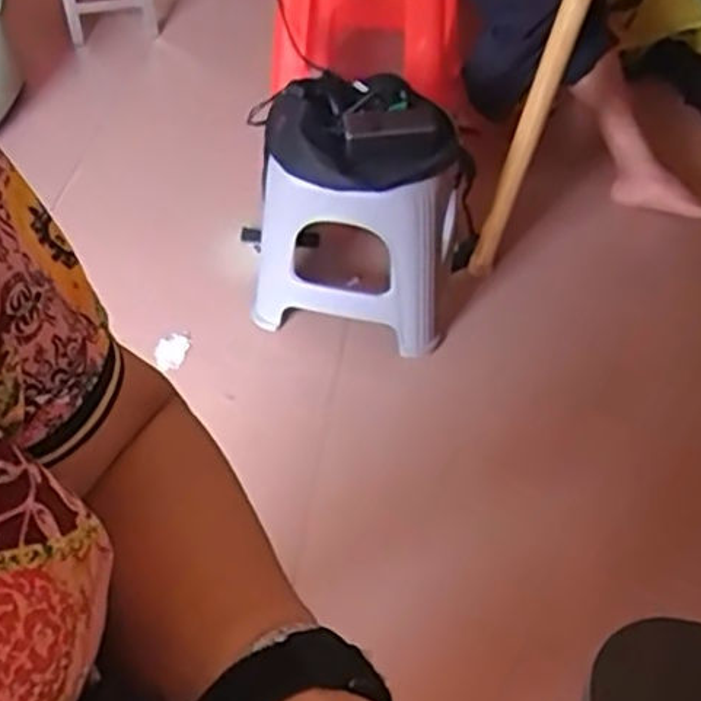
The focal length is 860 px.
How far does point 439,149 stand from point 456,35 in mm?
435

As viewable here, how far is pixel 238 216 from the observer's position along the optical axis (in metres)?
2.36

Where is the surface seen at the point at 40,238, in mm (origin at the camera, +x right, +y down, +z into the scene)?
(-108, -39, 293)

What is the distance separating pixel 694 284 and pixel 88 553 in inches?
60.84

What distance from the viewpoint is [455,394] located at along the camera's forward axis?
1.53 m

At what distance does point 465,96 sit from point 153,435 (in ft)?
4.79

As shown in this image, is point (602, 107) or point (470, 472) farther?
point (602, 107)

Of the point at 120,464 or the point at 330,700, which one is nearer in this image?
the point at 330,700

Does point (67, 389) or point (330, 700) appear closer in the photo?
point (330, 700)

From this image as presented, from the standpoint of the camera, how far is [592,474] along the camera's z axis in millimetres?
1401

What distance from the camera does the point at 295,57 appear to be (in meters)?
1.47

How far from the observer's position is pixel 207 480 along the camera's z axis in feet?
1.13

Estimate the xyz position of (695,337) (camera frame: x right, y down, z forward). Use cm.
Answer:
(62.9, -2.4, 159.9)

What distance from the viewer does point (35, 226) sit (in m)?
0.29

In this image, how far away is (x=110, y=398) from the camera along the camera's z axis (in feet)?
1.06

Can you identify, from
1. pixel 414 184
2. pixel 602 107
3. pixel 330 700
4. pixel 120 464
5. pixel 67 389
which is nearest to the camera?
pixel 330 700

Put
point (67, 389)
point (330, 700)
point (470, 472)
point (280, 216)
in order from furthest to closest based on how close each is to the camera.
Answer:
point (470, 472) → point (280, 216) → point (67, 389) → point (330, 700)

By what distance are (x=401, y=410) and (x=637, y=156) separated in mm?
657

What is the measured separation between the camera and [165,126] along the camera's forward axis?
87.37 inches

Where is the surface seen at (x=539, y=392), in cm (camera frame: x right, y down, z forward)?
(31.5, 7.1, 144.8)

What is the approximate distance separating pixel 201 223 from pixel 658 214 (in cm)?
122.5

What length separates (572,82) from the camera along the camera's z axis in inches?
61.92
